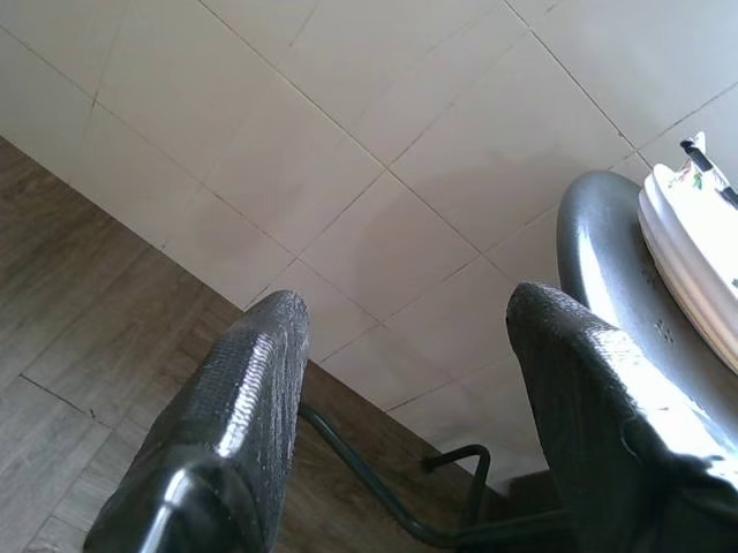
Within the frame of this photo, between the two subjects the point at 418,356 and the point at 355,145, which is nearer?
the point at 355,145

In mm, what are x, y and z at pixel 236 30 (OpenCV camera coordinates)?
(-165, -299, 577)

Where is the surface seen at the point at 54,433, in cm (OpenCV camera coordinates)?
(-42.6, 21.9, 62.8)

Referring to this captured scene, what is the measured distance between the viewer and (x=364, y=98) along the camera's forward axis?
0.593 m

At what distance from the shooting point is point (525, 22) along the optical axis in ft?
1.663

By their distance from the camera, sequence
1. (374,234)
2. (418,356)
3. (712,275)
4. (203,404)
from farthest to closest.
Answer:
(418,356) > (374,234) > (712,275) > (203,404)

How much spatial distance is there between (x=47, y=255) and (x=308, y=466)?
55.7 centimetres

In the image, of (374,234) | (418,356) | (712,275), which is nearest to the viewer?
(712,275)

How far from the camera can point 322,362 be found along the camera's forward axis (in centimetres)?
95.6

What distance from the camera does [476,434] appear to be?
0.985 meters

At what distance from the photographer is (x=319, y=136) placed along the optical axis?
641 millimetres

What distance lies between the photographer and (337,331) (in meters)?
0.886

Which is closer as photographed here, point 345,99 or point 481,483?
point 345,99

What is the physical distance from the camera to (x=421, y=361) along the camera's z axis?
2.880ft

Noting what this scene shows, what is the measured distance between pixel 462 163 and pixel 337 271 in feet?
0.941

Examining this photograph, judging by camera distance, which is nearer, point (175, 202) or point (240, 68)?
point (240, 68)

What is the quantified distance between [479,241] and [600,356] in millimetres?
638

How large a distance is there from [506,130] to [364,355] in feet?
1.658

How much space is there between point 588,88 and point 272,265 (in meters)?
0.547

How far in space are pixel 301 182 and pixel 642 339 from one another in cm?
52.2

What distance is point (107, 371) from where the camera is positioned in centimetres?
70.7

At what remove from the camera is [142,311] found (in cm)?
78.8

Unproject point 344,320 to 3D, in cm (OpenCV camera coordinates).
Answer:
(-4.7, 9.1, 86.3)
